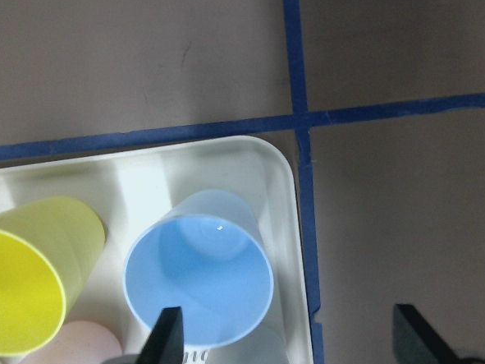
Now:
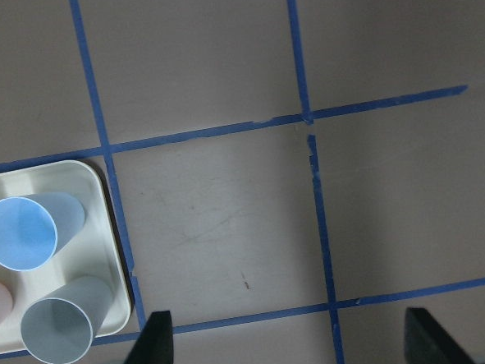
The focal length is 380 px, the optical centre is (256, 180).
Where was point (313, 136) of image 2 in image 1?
out of view
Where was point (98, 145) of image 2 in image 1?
[289, 111]
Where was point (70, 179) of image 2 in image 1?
[236, 168]
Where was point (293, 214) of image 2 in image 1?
out of view
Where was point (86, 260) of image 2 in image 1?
hidden
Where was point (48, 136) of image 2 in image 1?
[203, 92]
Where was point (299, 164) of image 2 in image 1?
out of view
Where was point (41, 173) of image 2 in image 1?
[186, 156]
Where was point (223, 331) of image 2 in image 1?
out of view
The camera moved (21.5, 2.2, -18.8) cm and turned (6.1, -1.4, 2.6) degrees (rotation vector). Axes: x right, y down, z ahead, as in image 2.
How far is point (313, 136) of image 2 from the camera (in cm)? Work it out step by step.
Same point in image 1: out of view, so can't triangulate
Depth by eye ≈ 44.8 cm
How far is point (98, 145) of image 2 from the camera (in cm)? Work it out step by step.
Same point in image 1: (289, 111)
Lens distortion: small
Corrected for the turn = (289, 111) rotated by (-6.1, 1.4, -2.6) degrees = (296, 150)
Parallax in x = 296 - 98 = 198 px
Pixels from centre = 296 - 256 = 40 px
Depth = (focal length × move right - pixels from centre × move ahead) / parallax = (380 × 21.5 - 40 × (-18.8)) / 198 = (8170 - (-752)) / 198 = 8922 / 198 = 45.1 cm
